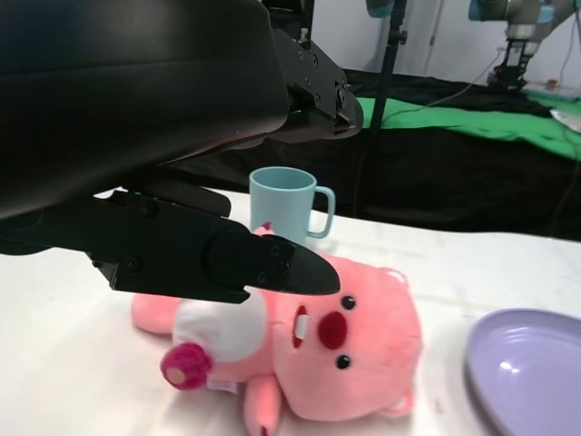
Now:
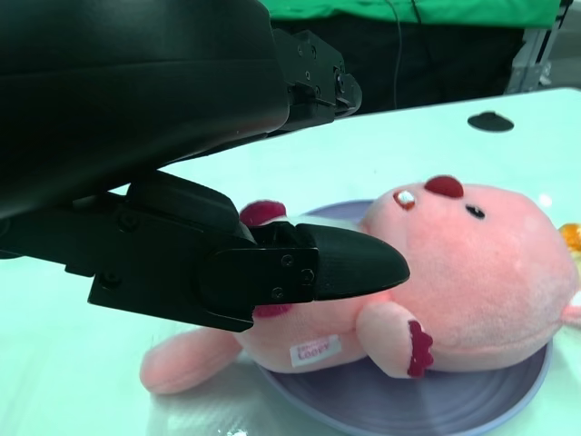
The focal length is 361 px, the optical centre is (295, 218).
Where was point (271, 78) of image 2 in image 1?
on the gripper
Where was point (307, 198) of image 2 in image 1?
[492, 297]
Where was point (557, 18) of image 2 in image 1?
out of view
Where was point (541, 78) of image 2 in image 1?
out of view
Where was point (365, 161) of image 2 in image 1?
[545, 280]
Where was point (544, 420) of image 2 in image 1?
out of view
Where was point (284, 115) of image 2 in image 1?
on the gripper
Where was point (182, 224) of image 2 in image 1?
on the gripper
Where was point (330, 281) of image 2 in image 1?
on the gripper
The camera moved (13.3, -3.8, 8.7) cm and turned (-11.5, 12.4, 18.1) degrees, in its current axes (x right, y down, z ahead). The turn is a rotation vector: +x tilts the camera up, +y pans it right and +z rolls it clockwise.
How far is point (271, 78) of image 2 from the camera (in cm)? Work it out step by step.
Match in image 1: it moves with the camera, so can't triangulate
Depth ≈ 8.2 cm
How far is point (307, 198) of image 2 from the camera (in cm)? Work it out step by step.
Match in image 1: (492, 297)
Lens distortion: small
Corrected for the turn = (492, 297) rotated by (11.5, -12.4, -18.1) degrees = (402, 174)
Shift in x = 402 - 307 = 95 px
Pixels from centre = 402 - 295 = 107 px
Depth = (focal length · move right - pixels from centre · move ahead) / shift = (361 · 13.3 - 107 · 8.7) / 95 = (4801.3 - 930.9) / 95 = 3870.4 / 95 = 40.7 cm
